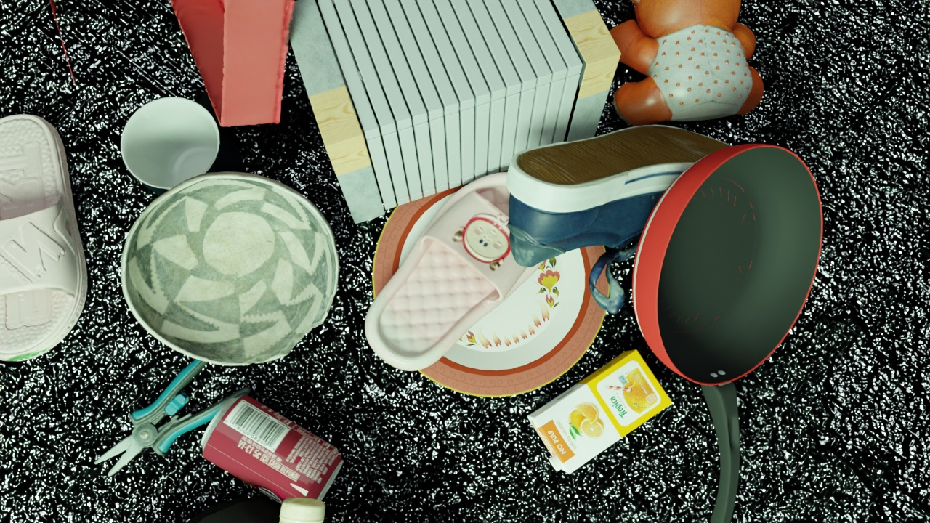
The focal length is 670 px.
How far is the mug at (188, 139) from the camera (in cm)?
62.2
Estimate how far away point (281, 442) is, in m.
0.559
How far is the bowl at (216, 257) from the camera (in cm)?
59.9
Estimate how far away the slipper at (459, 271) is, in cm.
61.1
